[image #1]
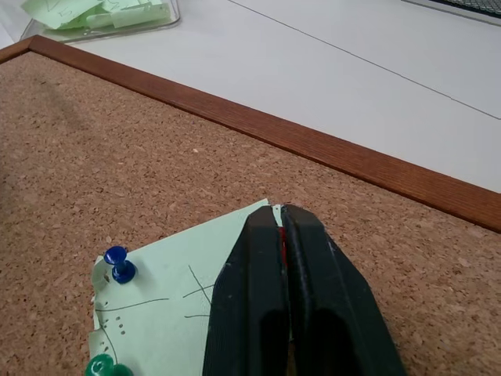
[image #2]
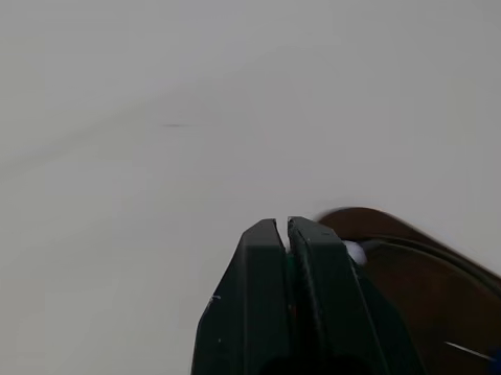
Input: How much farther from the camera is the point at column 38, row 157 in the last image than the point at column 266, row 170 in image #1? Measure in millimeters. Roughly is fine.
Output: 52 millimetres
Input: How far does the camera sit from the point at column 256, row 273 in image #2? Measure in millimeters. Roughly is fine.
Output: around 69 millimetres
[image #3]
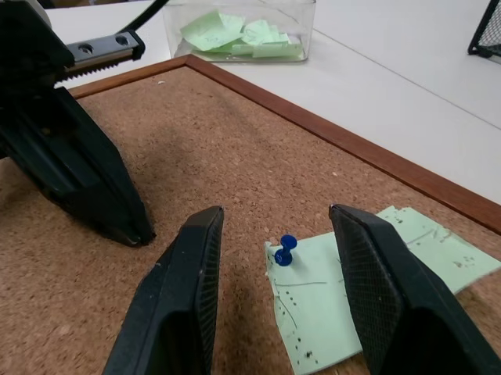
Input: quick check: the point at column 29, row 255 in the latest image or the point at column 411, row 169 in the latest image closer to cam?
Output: the point at column 29, row 255 in the latest image
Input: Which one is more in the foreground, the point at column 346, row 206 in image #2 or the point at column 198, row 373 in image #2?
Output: the point at column 198, row 373 in image #2
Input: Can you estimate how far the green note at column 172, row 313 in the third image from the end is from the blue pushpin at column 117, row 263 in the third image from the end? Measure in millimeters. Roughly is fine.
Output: around 23 millimetres
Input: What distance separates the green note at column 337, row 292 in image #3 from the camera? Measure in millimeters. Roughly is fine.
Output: around 117 millimetres
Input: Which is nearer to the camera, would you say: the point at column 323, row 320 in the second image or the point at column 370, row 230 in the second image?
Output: the point at column 323, row 320 in the second image
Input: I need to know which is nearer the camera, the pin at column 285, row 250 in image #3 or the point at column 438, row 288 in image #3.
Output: the point at column 438, row 288 in image #3
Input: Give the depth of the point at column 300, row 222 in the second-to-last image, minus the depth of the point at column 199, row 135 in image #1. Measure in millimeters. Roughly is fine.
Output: -65 millimetres
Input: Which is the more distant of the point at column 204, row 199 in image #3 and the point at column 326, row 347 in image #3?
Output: the point at column 204, row 199 in image #3
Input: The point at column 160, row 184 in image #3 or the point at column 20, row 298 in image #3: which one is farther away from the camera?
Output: the point at column 160, row 184 in image #3
